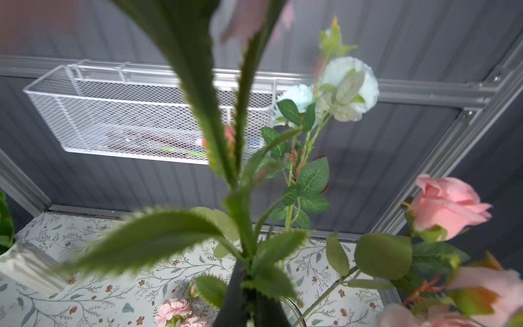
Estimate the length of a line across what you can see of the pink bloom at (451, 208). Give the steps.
Physical size ≈ 4.5 cm
Edge pixels: (446, 229), (458, 179)
Size in the image = √((458 − 446)² + (229 − 179)²) = 51 px
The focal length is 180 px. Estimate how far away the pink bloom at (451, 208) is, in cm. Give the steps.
Depth = focal length × physical size / size in the image = 180 × 4.5 / 51 = 15.9 cm
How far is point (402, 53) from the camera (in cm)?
30.7
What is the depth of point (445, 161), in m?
0.389
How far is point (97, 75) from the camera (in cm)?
34.8
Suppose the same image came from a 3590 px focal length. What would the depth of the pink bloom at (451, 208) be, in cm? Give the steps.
Depth = focal length × physical size / size in the image = 3590 × 4.5 / 51 = 316.8 cm
